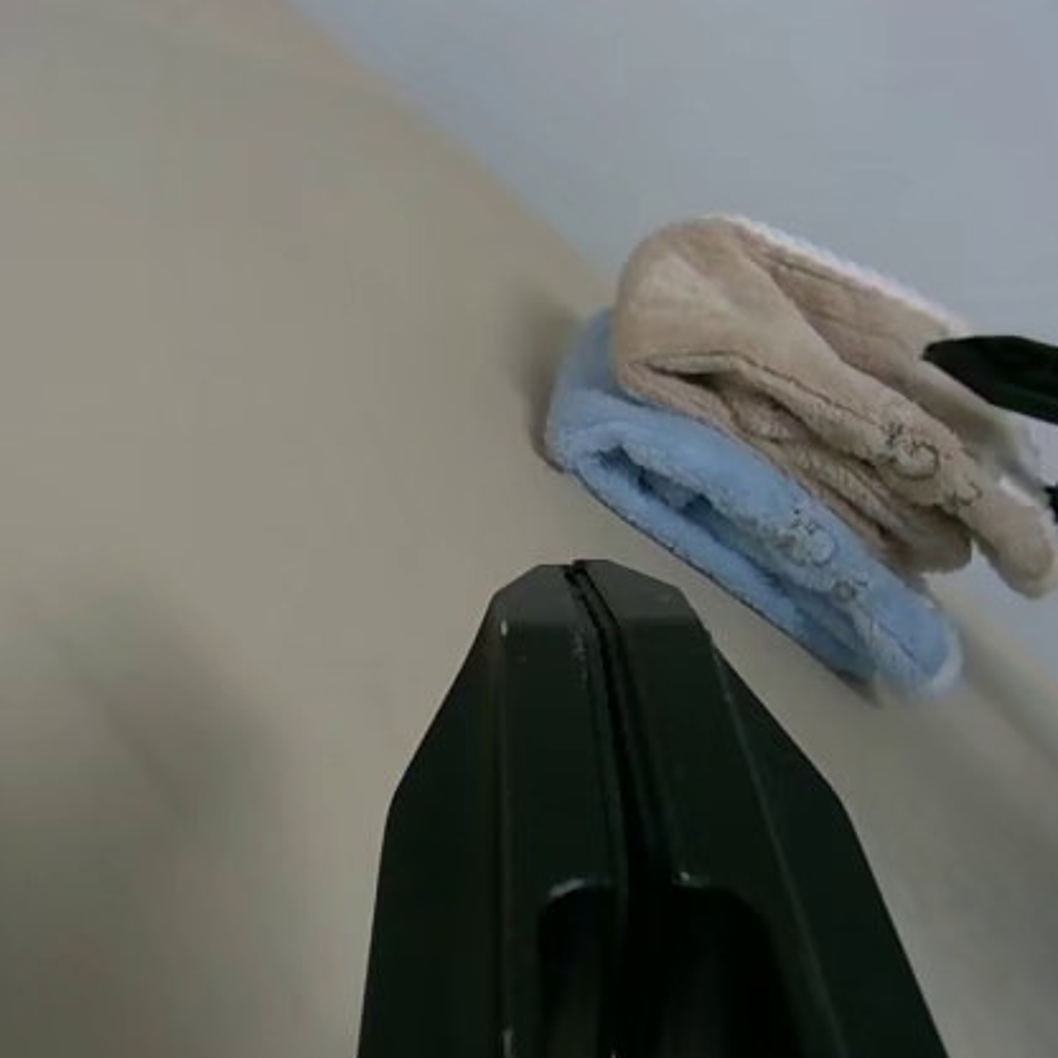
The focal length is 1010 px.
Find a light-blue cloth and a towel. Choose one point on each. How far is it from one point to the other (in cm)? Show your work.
Light-blue cloth: pixel (672, 474), depth ≈ 32.5 cm
Towel: pixel (761, 339), depth ≈ 33.4 cm
Offset in the image plane ≈ 5.5 cm
Depth offset = 33.4 - 32.5 = 0.9 cm
Straight-line distance = √(offset in the image plane² + depth offset²) = √(5.5² + 0.9²) = 5.6 cm
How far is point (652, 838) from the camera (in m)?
0.06
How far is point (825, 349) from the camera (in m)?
0.34
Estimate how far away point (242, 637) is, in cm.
18.1
